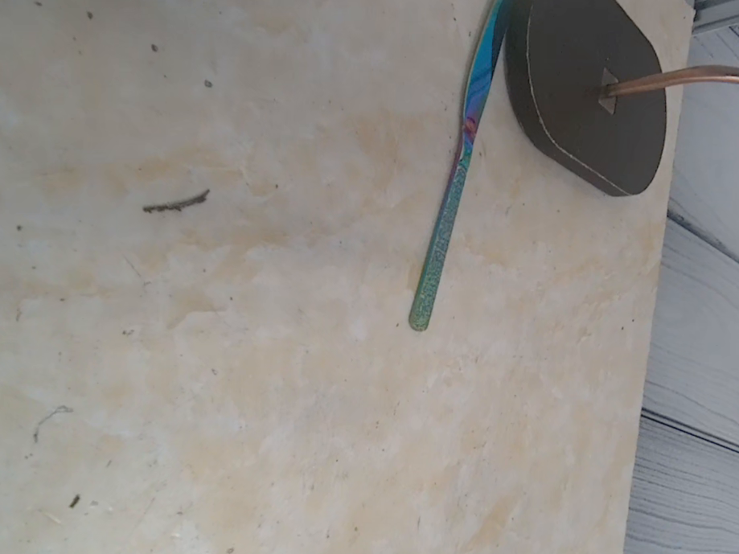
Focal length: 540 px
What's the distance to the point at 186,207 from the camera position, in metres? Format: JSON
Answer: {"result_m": 0.251}
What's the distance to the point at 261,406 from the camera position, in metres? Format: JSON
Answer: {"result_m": 0.275}
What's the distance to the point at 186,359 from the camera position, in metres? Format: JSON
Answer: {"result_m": 0.251}
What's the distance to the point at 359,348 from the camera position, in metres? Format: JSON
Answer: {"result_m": 0.313}
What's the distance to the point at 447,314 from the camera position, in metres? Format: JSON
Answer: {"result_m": 0.358}
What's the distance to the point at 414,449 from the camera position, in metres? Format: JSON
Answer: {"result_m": 0.344}
